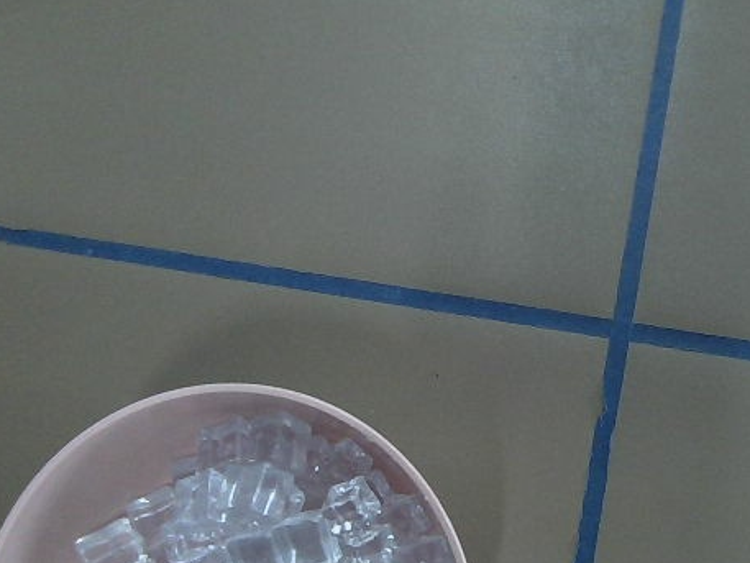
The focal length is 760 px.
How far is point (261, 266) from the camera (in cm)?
40.7
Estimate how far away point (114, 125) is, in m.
0.422
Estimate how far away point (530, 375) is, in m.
0.392
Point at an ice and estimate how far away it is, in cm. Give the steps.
Location: (306, 545)
Endpoints: (277, 554), (331, 534)
Span in pixels = √((331 - 277)² + (554 - 534)²) = 58 px
Actual span ≈ 2.5 cm
Distance from the camera = focal length × actual span / span in pixels = 760 × 2.5 / 58 = 32.8 cm
